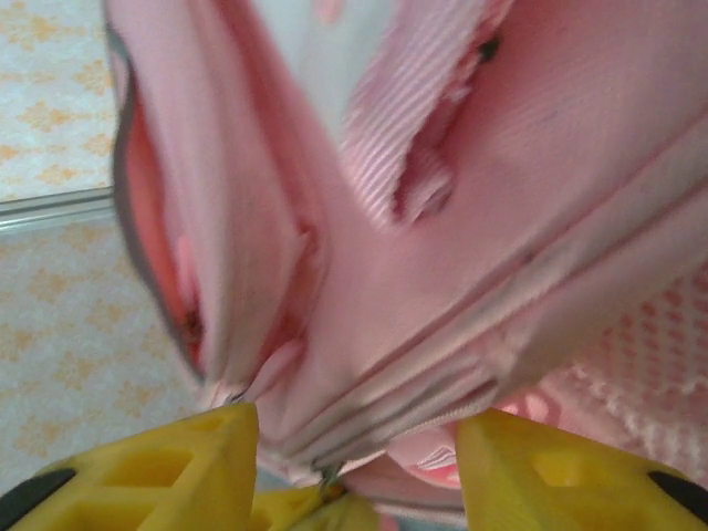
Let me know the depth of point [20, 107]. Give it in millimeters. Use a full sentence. Along the camera's viewing axis, point [20, 107] is 502mm out.
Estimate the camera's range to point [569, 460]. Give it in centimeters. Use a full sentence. Measured from the camera, point [569, 460] is 7.1cm away.
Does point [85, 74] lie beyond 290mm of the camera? Yes
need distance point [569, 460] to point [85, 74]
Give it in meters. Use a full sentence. Taking depth into account, point [569, 460] and point [85, 74] are 0.601m apart.
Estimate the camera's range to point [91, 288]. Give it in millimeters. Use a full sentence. Point [91, 288] has a depth from the camera of 699mm.
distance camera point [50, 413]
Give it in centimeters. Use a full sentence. From the viewpoint of this photo, point [50, 413] is 62.0cm away.
